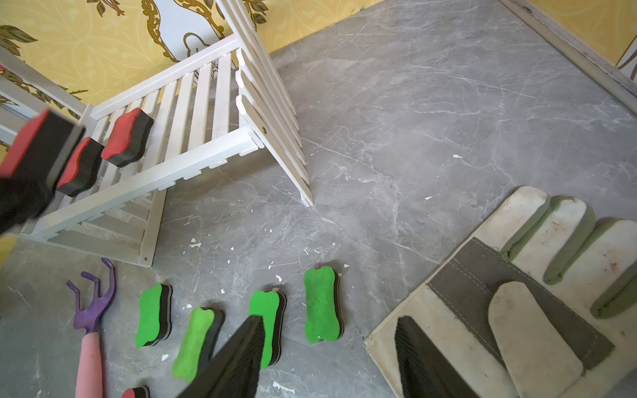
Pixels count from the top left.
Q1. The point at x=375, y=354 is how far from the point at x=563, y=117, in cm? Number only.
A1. 34.8

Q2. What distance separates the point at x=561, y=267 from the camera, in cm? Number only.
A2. 21.1

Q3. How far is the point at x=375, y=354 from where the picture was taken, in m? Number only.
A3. 0.219

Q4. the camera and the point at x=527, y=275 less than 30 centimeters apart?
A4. Yes

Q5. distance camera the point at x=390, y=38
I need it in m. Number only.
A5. 0.441

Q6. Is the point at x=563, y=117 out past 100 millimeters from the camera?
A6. Yes

